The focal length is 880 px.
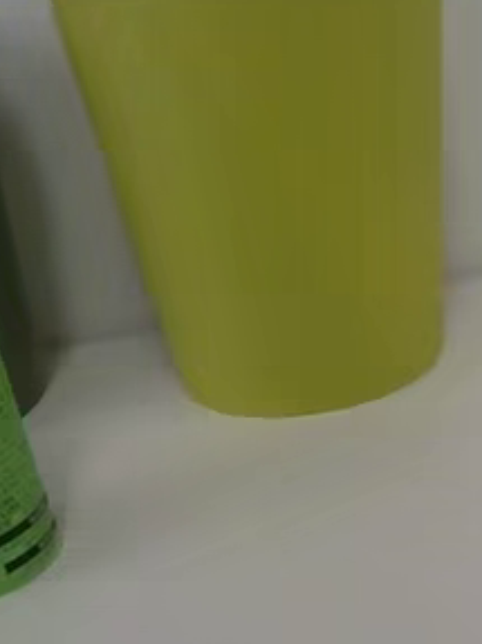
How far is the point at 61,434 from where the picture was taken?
0.498 metres

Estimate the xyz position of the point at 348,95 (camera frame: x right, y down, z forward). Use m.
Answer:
(0.048, -0.100, 0.412)

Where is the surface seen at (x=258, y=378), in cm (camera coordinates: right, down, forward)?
(0.9, 3.0, 46.1)

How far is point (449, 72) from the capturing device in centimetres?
57.1

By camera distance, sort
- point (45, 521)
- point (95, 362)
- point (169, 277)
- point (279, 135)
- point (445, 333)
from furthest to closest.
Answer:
1. point (95, 362)
2. point (445, 333)
3. point (169, 277)
4. point (279, 135)
5. point (45, 521)

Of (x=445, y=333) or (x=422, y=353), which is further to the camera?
(x=445, y=333)

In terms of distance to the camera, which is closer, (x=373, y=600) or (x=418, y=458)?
(x=373, y=600)

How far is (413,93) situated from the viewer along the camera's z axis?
43.5cm

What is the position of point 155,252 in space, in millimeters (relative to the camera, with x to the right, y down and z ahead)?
(-44, -35, 465)

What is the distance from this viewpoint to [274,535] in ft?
1.188

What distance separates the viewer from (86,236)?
619 mm

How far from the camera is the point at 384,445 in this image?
417 mm

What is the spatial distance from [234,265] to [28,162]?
0.228 meters

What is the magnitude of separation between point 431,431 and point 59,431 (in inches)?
8.38

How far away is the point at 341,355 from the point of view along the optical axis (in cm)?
45.3

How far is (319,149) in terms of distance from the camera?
41.7cm

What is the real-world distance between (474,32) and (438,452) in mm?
289

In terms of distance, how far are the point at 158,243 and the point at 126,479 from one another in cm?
12.1

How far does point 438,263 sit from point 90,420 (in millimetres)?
217

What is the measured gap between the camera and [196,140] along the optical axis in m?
0.417

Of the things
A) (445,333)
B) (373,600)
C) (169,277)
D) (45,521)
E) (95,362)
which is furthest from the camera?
(95,362)

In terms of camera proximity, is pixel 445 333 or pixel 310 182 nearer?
pixel 310 182

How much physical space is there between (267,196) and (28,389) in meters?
0.214
